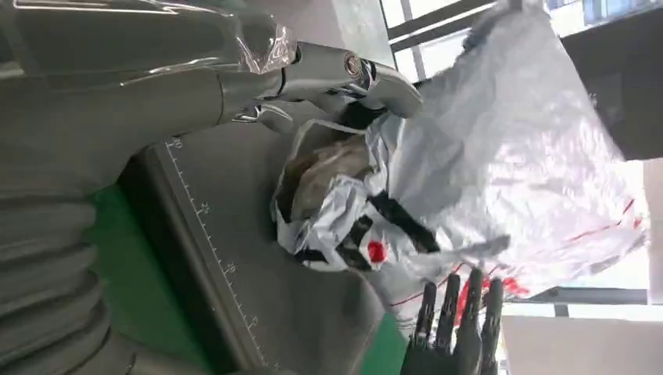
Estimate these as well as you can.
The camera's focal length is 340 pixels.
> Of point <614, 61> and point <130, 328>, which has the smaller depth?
point <130, 328>
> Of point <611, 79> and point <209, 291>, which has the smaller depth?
point <209, 291>
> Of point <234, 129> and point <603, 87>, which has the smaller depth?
point <234, 129>
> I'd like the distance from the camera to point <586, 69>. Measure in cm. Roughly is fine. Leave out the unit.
33
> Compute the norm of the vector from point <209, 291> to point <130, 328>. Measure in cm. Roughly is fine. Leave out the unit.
5
